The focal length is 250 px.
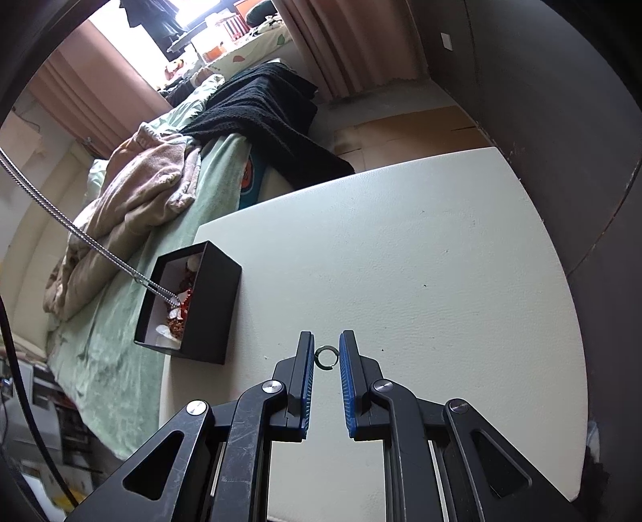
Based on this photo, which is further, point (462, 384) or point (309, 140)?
point (309, 140)

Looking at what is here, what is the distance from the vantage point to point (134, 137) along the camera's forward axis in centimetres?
48.8

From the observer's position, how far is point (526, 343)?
0.424 ft

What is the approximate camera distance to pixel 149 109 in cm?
112.6

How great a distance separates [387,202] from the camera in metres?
0.235

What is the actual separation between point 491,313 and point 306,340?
139 millimetres

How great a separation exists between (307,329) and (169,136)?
26.50 inches

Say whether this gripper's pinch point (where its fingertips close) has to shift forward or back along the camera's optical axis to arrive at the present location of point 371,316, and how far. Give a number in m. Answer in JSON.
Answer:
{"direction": "forward", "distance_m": 0.064}

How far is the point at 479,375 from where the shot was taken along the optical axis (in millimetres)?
138

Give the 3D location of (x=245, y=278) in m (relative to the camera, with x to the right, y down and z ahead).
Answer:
(-0.087, 0.003, 0.266)

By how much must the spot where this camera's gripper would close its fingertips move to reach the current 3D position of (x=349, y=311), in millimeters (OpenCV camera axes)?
(20, -7, 73)

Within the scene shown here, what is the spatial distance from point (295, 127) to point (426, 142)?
54.2 centimetres

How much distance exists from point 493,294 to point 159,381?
0.390 m

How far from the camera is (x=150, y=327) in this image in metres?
0.236

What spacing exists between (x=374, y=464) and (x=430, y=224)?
7.99 inches

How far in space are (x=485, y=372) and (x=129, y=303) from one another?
536 mm

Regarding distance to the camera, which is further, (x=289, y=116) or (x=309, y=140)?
(x=289, y=116)

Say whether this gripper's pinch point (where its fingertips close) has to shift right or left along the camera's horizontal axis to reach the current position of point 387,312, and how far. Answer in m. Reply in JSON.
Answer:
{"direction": "right", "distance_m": 0.048}

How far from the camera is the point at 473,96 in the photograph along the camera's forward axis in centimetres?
69.2

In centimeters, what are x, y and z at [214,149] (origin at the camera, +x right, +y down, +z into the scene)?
(-27.8, -32.0, 52.6)

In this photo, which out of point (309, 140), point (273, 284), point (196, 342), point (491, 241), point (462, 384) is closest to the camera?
point (462, 384)

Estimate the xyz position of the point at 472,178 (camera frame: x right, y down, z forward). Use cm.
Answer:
(14.9, -9.8, 20.4)

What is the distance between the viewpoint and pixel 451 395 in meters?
0.141

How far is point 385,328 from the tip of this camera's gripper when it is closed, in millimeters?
72

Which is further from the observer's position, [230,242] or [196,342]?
[230,242]

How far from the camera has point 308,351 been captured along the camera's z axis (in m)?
0.103

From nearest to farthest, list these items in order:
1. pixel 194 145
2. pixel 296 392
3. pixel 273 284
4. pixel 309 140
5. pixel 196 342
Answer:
pixel 296 392 → pixel 196 342 → pixel 273 284 → pixel 194 145 → pixel 309 140
